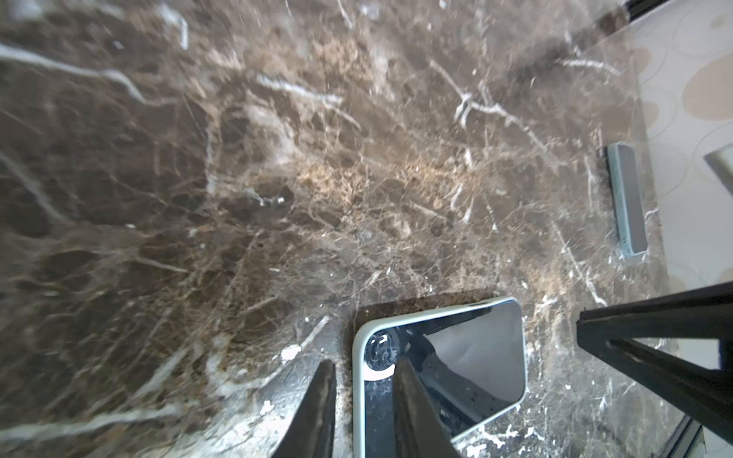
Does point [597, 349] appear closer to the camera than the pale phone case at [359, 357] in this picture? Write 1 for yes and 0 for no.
0

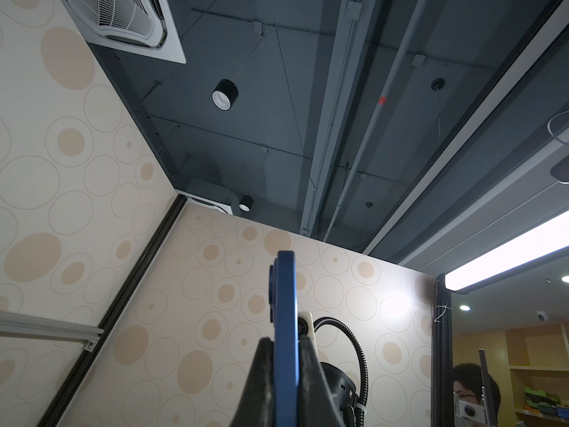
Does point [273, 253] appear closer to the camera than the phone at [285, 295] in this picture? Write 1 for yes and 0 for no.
0

